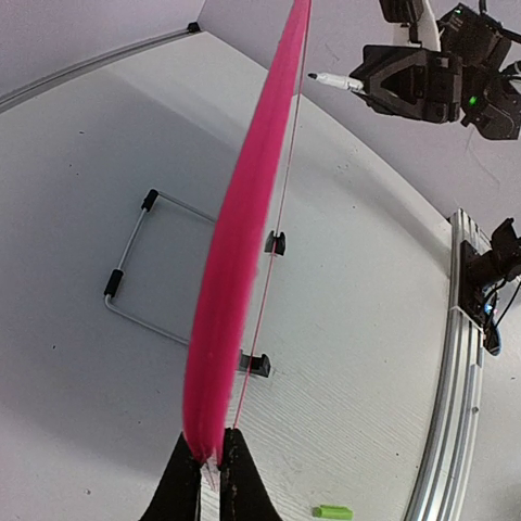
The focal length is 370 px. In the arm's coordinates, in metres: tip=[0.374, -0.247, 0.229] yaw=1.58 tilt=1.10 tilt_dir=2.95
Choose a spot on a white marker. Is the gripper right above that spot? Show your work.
White marker: pixel (340, 81)
Going straight down, the gripper lands at: (116, 464)
Gap right in the picture ≈ 0.090 m
Gap up in the picture ≈ 0.226 m
Picture right, in the arm's axes = (cos(yaw), sin(yaw)) = (cos(1.58), sin(1.58)) = (-0.009, 1.000)
Picture up, in the arm's axes = (-sin(yaw), cos(yaw)) = (-1.000, -0.009)
Move = gap right * picture right + gap up * picture up = 0.090 * (-0.009, 1.000) + 0.226 * (-1.000, -0.009) = (-0.227, 0.088) m
New position = tip + move = (0.374, -0.247) + (-0.227, 0.088) = (0.147, -0.159) m
Length of the move = sqrt((-0.227)^2 + 0.088^2) = 0.243 m
Lined up (within 0.02 m)? 0.243 >= 0.02, so no
